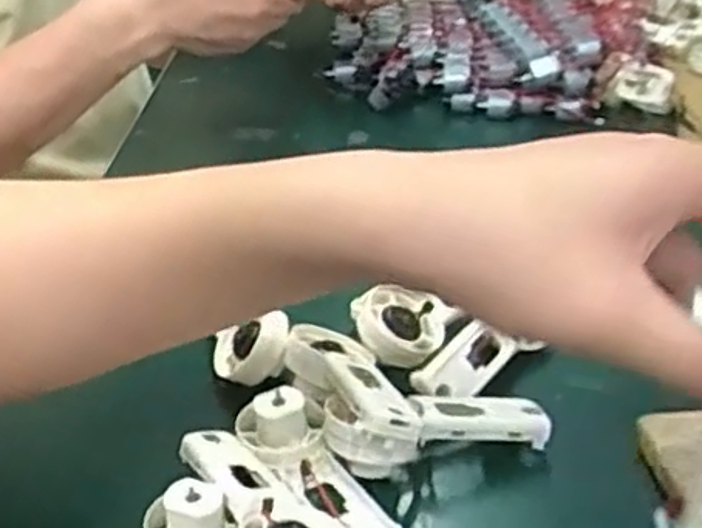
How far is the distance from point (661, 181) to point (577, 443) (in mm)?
165

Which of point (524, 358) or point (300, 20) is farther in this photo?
point (300, 20)

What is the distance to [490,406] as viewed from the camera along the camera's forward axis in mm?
403

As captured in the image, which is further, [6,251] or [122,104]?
[122,104]

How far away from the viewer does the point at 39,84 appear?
1.991ft

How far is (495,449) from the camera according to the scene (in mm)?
410

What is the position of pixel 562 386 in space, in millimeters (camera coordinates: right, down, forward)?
(95, 55, 437)

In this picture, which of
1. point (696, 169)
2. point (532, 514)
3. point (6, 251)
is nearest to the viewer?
point (696, 169)

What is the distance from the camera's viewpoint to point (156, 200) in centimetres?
30.8

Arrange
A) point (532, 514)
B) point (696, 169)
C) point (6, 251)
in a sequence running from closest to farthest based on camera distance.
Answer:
1. point (696, 169)
2. point (6, 251)
3. point (532, 514)

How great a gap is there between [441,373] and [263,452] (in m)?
0.087

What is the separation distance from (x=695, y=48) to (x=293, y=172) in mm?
499

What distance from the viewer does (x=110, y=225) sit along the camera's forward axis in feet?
1.021

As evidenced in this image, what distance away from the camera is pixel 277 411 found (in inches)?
15.38

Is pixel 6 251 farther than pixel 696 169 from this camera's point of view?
Yes

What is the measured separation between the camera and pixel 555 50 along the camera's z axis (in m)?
0.669

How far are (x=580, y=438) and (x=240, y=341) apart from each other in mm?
155

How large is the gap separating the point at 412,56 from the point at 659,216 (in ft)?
1.540

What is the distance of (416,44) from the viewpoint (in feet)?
2.388

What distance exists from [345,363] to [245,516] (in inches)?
3.32

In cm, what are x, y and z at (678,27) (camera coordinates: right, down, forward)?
(24.8, -18.0, 72.4)

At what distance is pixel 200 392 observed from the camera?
43.8cm

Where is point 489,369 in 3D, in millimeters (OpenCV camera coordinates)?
(62, 47, 436)
